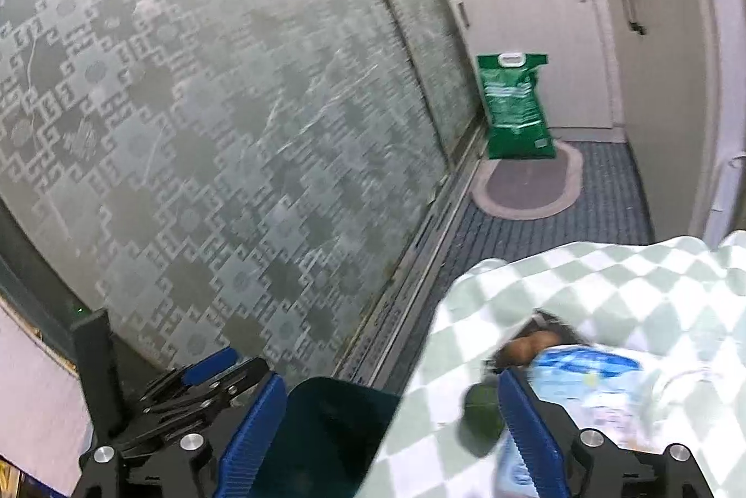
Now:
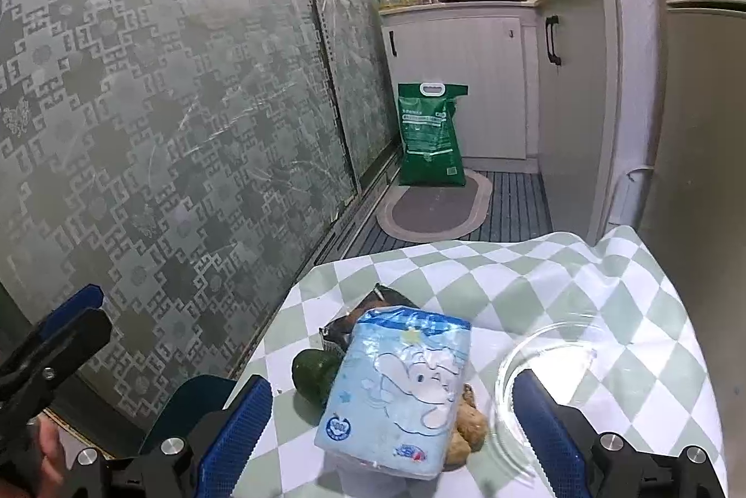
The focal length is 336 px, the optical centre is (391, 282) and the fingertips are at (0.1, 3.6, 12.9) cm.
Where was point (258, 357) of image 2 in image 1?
[417, 386]
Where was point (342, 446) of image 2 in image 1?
[525, 490]
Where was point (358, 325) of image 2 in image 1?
[539, 368]
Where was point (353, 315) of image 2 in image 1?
[519, 347]
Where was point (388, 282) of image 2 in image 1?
[542, 303]
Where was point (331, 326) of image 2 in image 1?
[497, 358]
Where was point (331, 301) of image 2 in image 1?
[483, 322]
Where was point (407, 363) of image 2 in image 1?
[589, 408]
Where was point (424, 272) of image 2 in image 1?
[575, 290]
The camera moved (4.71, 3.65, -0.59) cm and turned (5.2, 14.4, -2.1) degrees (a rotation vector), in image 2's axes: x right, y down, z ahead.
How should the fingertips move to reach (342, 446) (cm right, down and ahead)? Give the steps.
In image 1: (525, 490)
Lens distortion: too large to triangulate
Depth: about 12.5 cm
Right of the camera: about -2.0 cm
Down from the camera: about 6.7 cm
From the fingertips = (right, down, depth) - fingertips = (-2.0, 6.7, 12.5) - (0.1, 3.6, 12.9) = (-2.1, 3.1, -0.4) cm
Would closing now pinch that exact spot? no
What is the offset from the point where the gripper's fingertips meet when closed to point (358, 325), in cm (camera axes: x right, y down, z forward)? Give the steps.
In image 1: (539, 368)
Lens distortion: too large to triangulate
Depth: about 16.0 cm
Right of the camera = (x - centre x) * depth / focal length = (358 - 391) * 16.0 / 336 = -1.6 cm
Down from the camera = (y - centre y) * depth / focal length = (325 - 282) * 16.0 / 336 = 2.0 cm
From the fingertips = (right, down, depth) - fingertips = (-1.6, 2.0, 16.0) - (0.1, 3.6, 12.9) = (-1.7, -1.6, 3.1) cm
Would closing now pinch that exact spot? no
